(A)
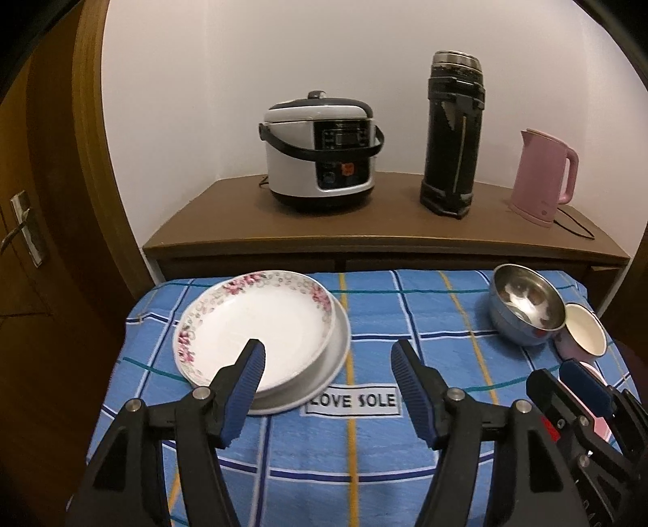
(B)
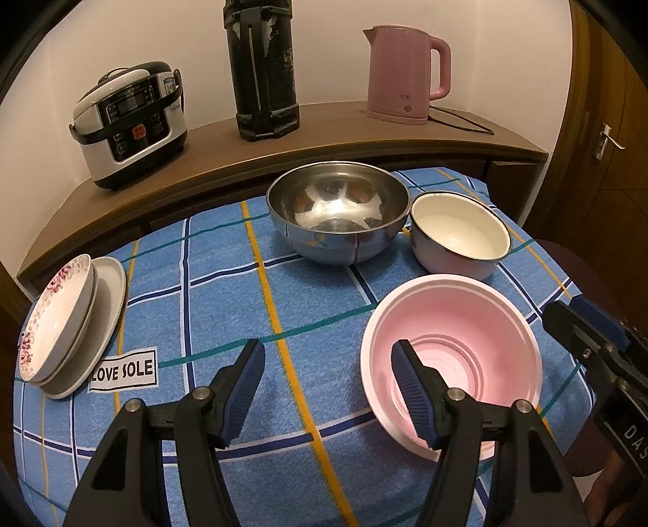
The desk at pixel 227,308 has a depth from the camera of 20.3 centimeters.
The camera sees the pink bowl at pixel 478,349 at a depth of 15.6 centimeters.
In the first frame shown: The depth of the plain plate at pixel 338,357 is 25.7 centimeters.
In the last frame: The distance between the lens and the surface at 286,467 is 12.2 centimeters.
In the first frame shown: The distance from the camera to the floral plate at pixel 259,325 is 29.6 centimeters.
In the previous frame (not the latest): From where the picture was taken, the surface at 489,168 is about 65.0 centimeters away.
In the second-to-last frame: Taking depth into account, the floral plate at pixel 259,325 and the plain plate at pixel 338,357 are 10.7 centimeters apart.
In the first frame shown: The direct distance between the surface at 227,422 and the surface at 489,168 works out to 92.8 centimeters.
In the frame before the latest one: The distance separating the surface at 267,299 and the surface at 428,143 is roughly 41.7 centimeters.
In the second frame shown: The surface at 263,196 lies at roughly 32.2 centimeters from the camera.
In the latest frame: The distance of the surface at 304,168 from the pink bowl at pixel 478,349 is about 23.6 centimeters.
